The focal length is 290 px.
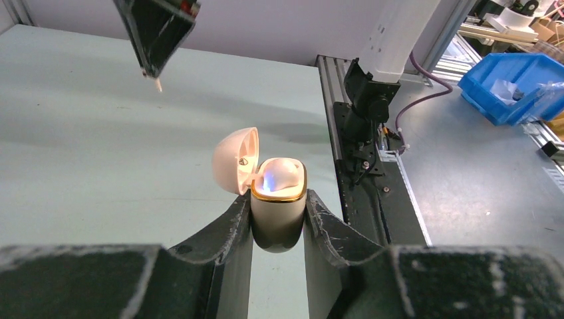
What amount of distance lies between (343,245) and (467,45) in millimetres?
1239

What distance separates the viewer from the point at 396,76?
0.436 meters

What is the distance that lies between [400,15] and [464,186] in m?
0.335

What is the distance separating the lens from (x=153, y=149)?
46.7cm

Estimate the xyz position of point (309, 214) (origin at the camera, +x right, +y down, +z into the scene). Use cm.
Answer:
(1.0, 2.1, 10.8)

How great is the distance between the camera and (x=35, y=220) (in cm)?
35.9

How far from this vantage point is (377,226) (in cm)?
43.6

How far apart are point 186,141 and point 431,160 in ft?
1.530

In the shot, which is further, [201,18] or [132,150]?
[201,18]

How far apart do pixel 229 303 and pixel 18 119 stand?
584 millimetres

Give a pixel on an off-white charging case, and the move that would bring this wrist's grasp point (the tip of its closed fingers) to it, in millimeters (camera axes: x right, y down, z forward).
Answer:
(278,200), offset (-1, -4, -41)

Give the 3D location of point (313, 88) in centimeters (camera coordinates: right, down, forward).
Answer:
(6.9, -16.6, 66.7)

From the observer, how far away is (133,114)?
513 mm

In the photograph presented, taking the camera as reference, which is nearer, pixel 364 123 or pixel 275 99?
pixel 364 123

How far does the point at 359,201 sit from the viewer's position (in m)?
0.461

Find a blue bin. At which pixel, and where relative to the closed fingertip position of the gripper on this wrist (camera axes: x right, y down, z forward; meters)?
[519,76], offset (0.657, -0.252, 0.638)

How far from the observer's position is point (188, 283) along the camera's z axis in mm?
48

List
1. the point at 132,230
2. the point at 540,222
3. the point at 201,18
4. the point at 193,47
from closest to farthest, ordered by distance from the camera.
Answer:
the point at 132,230
the point at 540,222
the point at 201,18
the point at 193,47

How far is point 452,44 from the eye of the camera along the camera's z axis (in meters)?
1.007
